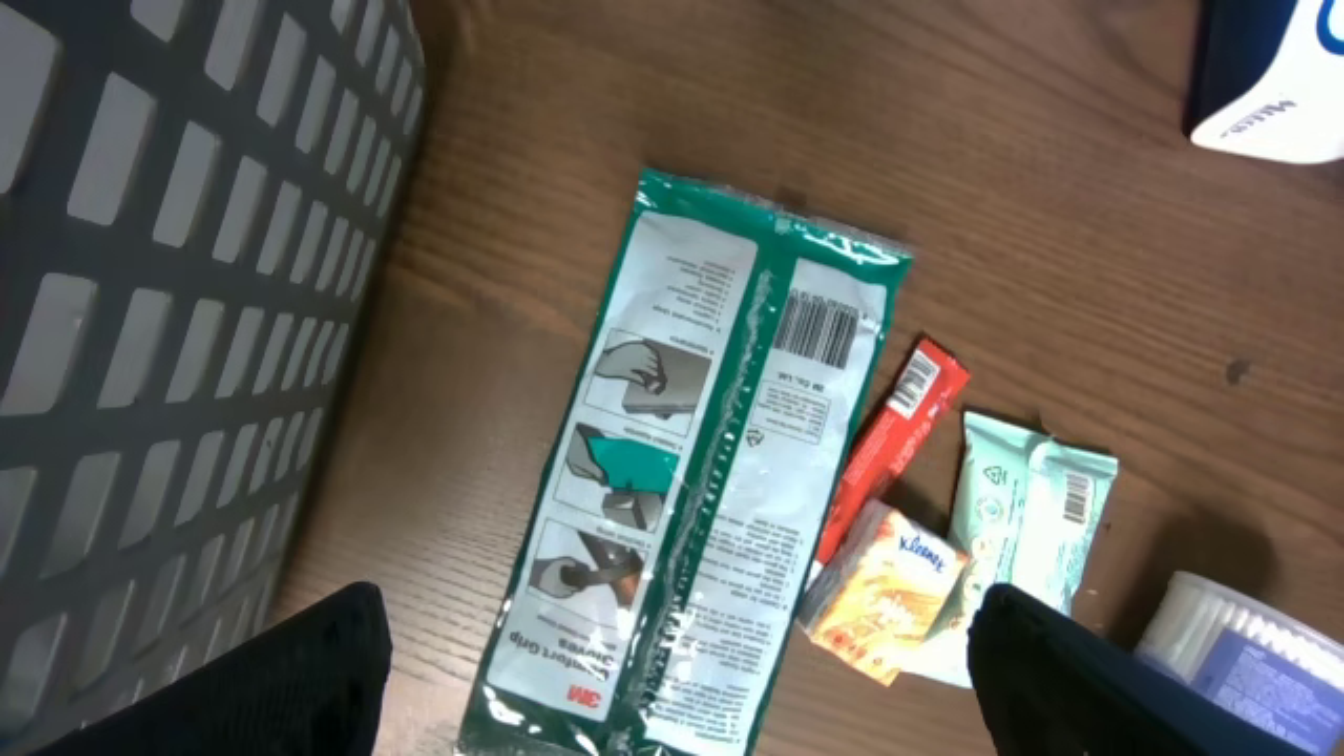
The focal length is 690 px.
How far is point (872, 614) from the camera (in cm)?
31.5
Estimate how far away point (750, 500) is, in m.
0.322
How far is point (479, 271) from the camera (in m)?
0.334
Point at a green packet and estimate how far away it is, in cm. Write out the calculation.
Location: (633, 658)
Edges: (551, 457), (815, 542)
Span in pixels = sqrt((815 - 551)^2 + (542 - 457)^2) = 277 px
Actual span: about 13.1 cm
Depth = focal length * actual span / span in pixels = 690 * 13.1 / 277 = 32.6 cm
